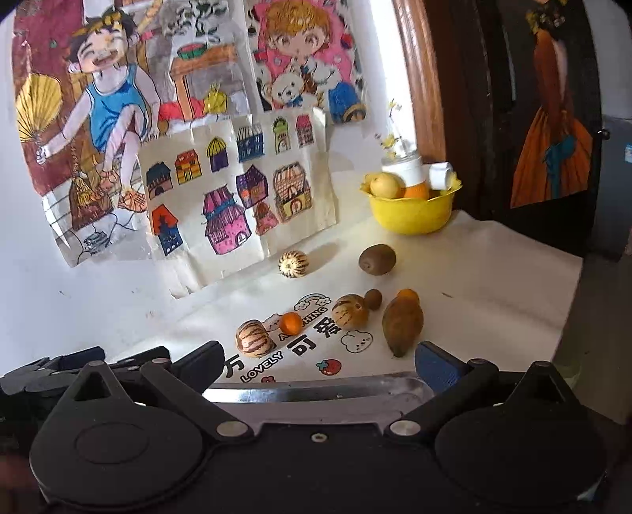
How far does the camera sit from the surface at (354, 160)? [centimetres]
Answer: Depth: 61.4cm.
Guess how far the surface at (385, 131) is from the lens. [centimetres]
Answer: The depth is 60.3cm.
Say the depth of the surface at (491, 214). [centimetres]
Answer: I'd estimate 78.8cm.
Is the surface at (243, 377) nearer the camera than the surface at (237, 223), or is it the reverse?
Answer: Looks like the surface at (243, 377).
What's the distance to the surface at (121, 271) from the camera position? [centimetres]
Answer: That's 39.7cm.
Estimate the camera's range to the surface at (68, 322). [centimetres]
Answer: Maybe 35.1cm.
If I drew a straight line from the surface at (237, 223) to the surface at (385, 131), how long would it be? [centimetres]
Answer: Approximately 38.9cm.
